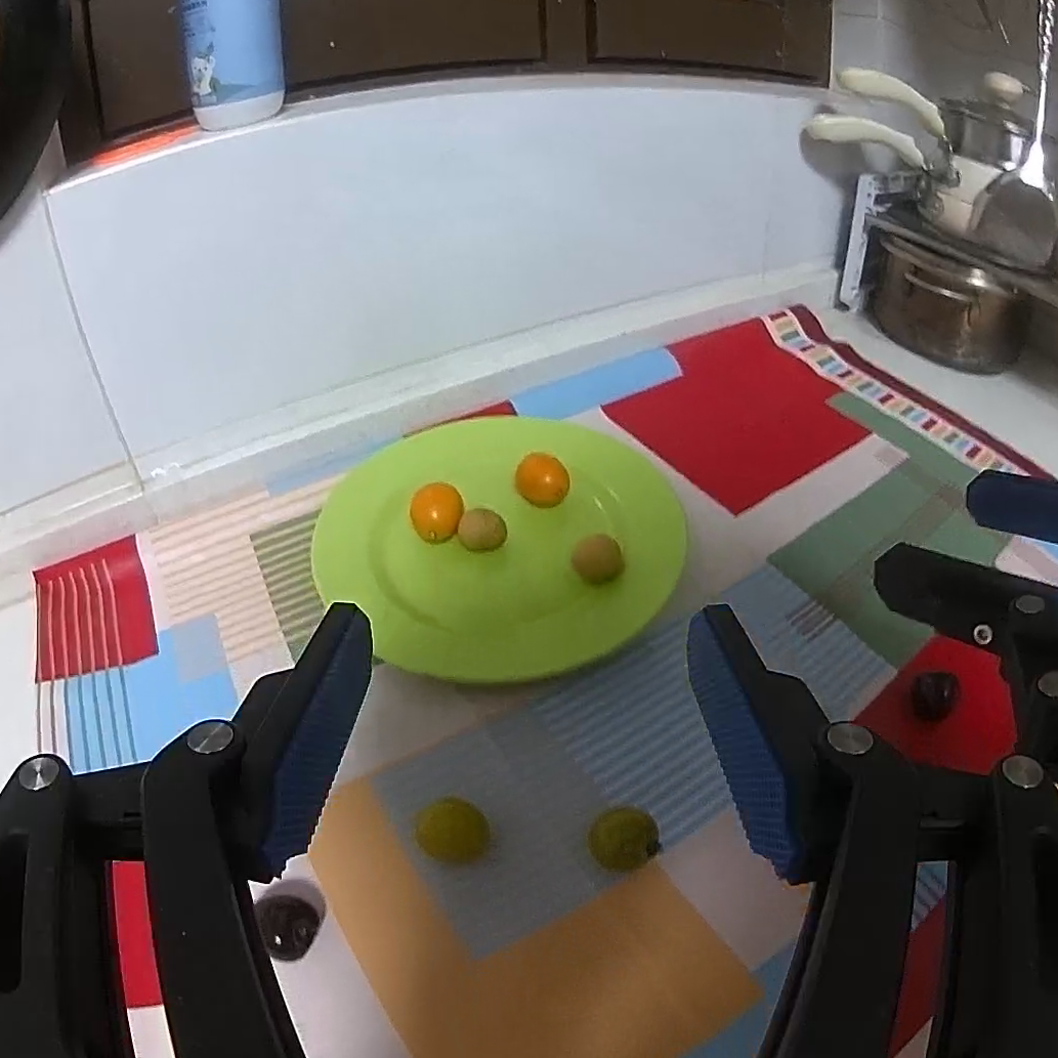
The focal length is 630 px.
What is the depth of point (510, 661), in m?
0.290
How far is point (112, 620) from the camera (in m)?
0.318
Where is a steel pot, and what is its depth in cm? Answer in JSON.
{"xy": [948, 311], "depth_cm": 51.6}
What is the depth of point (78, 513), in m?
0.340
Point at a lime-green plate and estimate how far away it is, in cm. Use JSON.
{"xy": [505, 617], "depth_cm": 32.5}
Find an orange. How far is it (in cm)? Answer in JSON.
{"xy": [539, 477], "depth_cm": 38.5}
